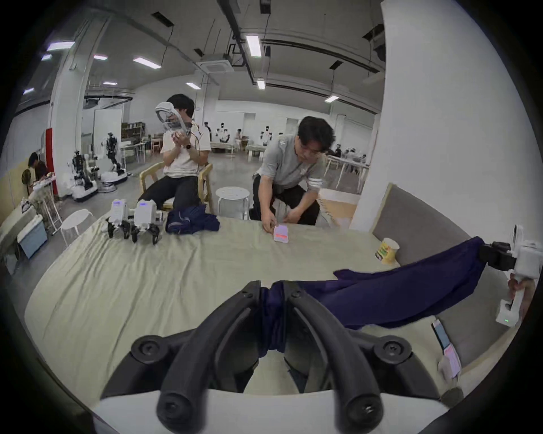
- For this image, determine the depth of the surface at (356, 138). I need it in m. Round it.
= 6.15
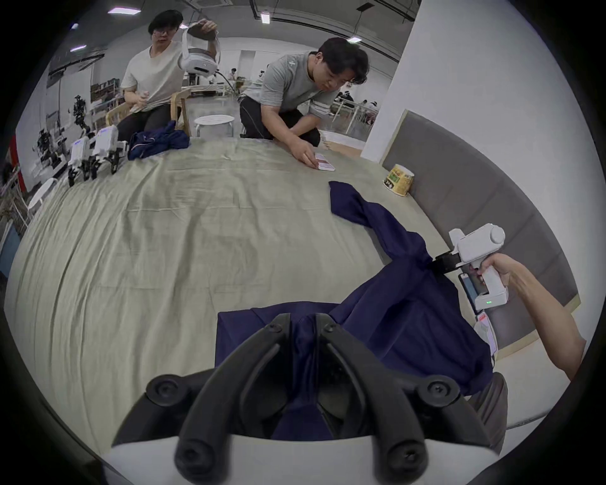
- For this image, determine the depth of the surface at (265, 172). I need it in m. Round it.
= 0.54
